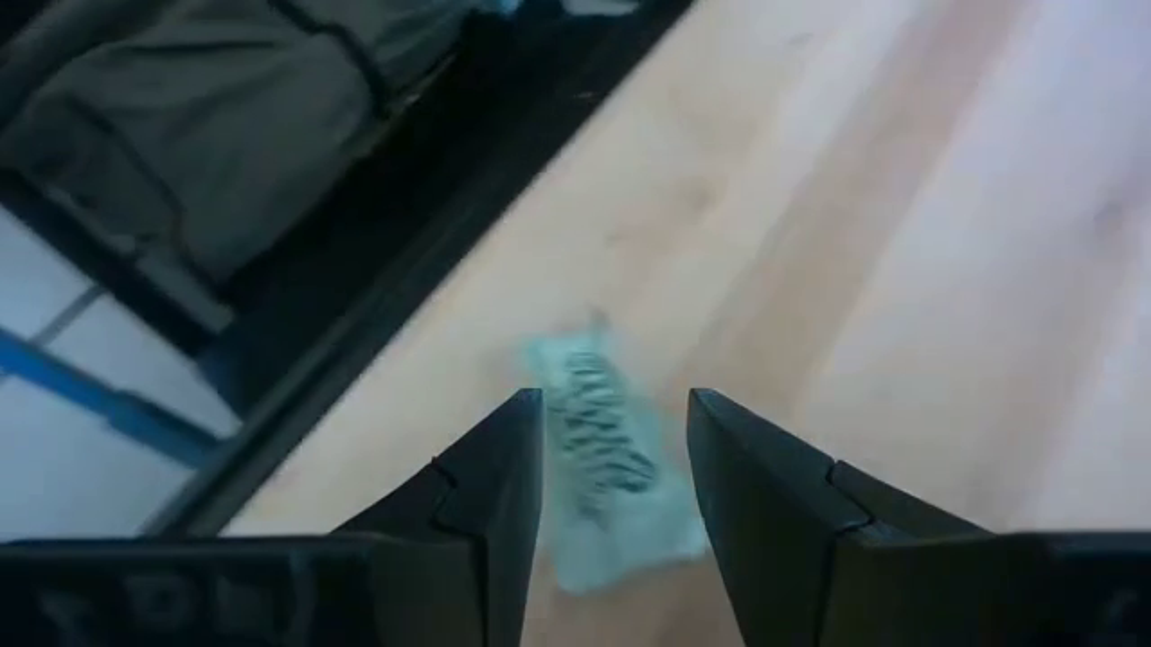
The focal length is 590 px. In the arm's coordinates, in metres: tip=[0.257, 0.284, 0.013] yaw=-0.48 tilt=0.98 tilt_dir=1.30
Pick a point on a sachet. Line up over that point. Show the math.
Sachet: pixel (608, 471)
Going straight down, the gripper lands at: (644, 451)
Offset right in the picture ≈ -0.007 m
Offset up in the picture ≈ -0.004 m
Picture right, in the arm's axes = (cos(yaw), sin(yaw)) = (cos(-0.48), sin(-0.48)) = (0.887, -0.462)
Picture up, in the arm's axes = (-sin(yaw), cos(yaw)) = (0.462, 0.887)
Move = offset right * picture right + offset up * picture up = -0.007 * (0.887, -0.462) + (-0.004) * (0.462, 0.887) = (-0.008, 0.000) m
Goal = tip + move = (0.257, 0.284) + (-0.008, 0.000) = (0.249, 0.284) m
Distance to move = sqrt((-0.008)^2 + 0.000^2) = 0.008 m
Lined up to begin with (within 0.02 m)? 0.008 < 0.02, so yes
